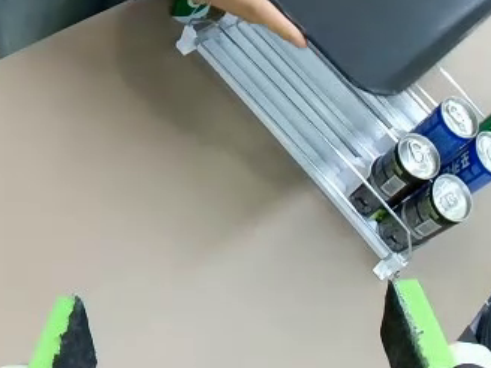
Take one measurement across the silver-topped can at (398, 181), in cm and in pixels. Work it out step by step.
Real span ≈ 4.9 cm
Edge pixels: (379, 158), (409, 194)
Apparent span = √((409 - 379)² + (194 - 158)²) = 47 px
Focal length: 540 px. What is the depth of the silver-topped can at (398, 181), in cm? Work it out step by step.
Depth = focal length × real span / apparent span = 540 × 4.9 / 47 = 56.3 cm
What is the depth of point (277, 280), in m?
0.566
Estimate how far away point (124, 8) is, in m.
0.682
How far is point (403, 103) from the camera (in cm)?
71.2
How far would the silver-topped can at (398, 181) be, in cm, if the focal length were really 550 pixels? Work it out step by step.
Depth = focal length × real span / apparent span = 550 × 4.9 / 47 = 57.3 cm
